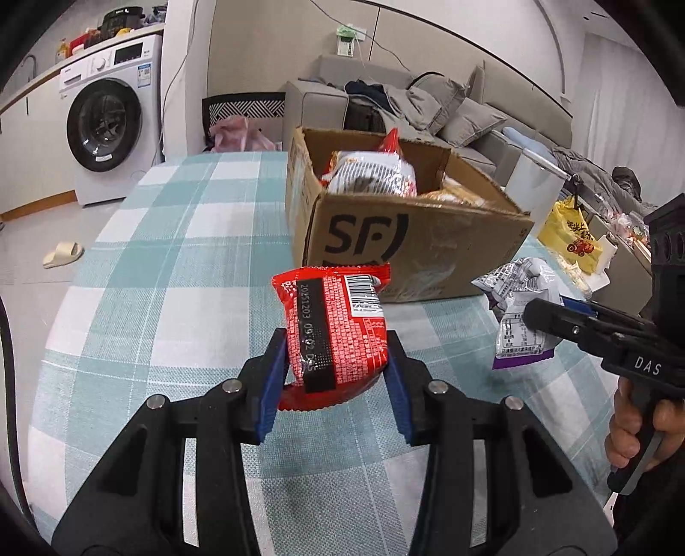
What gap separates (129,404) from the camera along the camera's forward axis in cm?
14.9

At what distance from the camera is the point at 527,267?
0.496 feet

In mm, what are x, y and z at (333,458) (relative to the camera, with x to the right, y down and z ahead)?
(-2, 141, 158)

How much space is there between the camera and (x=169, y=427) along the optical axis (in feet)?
0.18

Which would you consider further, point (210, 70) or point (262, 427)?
point (210, 70)

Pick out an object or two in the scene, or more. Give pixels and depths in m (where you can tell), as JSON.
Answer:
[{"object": "cardboard box", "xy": [411, 252], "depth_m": 0.226}, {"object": "red snack packet", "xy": [334, 329], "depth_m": 0.113}, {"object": "yellow bag", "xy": [570, 240]}, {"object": "table", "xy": [171, 265], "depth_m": 0.272}, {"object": "sofa", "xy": [528, 103], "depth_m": 2.136}, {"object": "washing machine", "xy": [107, 120]}]

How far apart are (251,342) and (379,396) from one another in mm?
122

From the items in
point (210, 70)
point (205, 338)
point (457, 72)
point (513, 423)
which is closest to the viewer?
point (513, 423)

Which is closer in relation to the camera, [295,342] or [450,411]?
[450,411]

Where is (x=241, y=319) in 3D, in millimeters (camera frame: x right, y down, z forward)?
(-91, 50, 240)

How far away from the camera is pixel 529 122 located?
7.541 ft

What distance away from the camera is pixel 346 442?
169 mm

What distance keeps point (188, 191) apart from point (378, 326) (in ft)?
1.41

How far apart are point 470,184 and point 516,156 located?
1.96 m

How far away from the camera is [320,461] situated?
0.15 m

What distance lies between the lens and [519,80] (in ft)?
6.36

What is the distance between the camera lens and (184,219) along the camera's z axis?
34.1 centimetres

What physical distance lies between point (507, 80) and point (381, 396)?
11.309 ft
